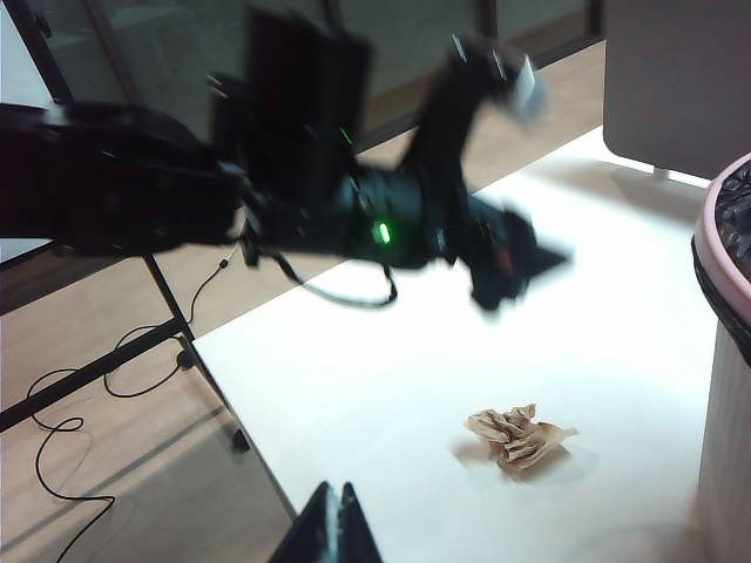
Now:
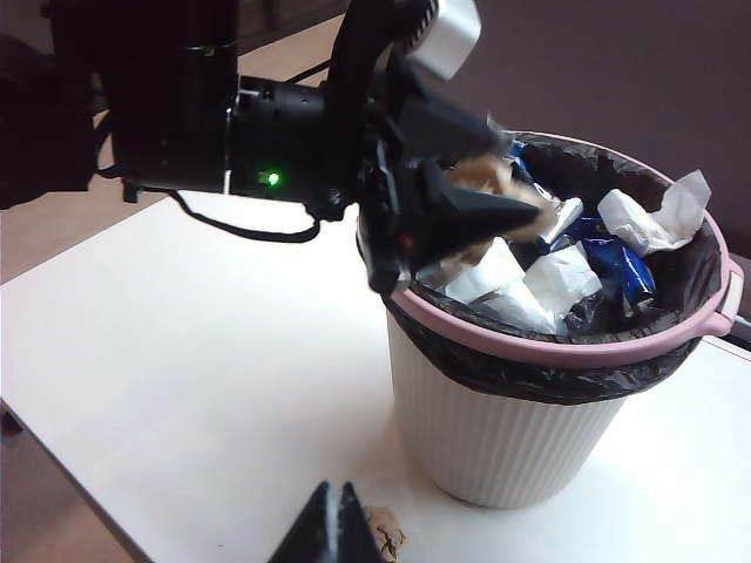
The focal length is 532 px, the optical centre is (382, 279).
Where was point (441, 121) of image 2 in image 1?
moved
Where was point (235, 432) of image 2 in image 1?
[475, 502]
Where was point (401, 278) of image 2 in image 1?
moved
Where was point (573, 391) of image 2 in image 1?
out of view
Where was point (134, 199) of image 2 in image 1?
moved
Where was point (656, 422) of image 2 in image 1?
out of view
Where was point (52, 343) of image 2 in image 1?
[289, 370]
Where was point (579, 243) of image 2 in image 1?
out of view
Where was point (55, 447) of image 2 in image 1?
[286, 483]
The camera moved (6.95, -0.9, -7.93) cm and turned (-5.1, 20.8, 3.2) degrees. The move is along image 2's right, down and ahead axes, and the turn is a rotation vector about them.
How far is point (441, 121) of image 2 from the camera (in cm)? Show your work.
In image 1: it moved, so can't triangulate
Estimated depth ≈ 28.4 cm
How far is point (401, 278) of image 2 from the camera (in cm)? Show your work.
In image 1: it moved, so can't triangulate
Estimated depth ≈ 23.7 cm
